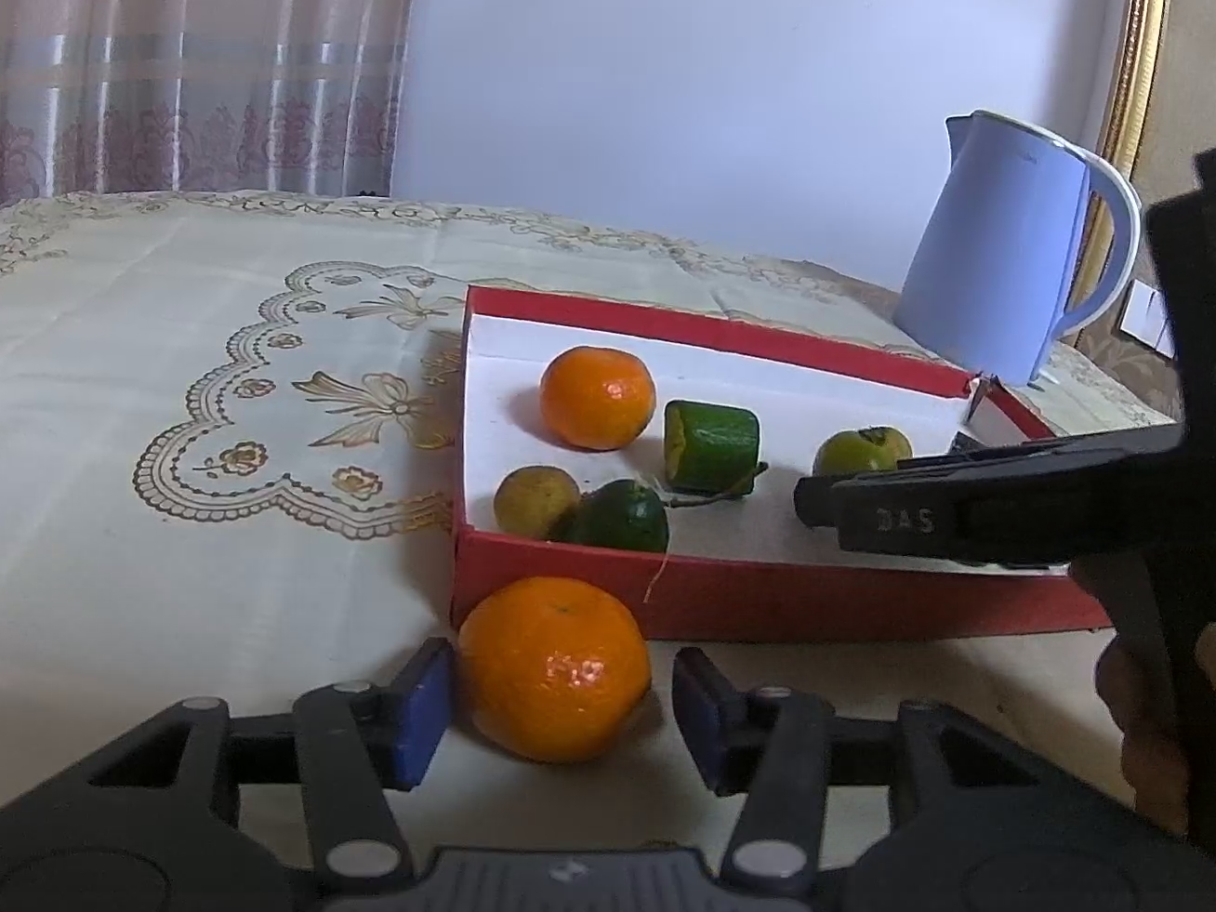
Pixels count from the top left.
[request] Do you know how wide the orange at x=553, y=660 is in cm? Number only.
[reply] 3.9
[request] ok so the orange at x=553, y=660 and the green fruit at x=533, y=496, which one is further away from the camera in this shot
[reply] green fruit
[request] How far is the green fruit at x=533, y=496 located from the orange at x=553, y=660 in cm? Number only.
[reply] 7.4
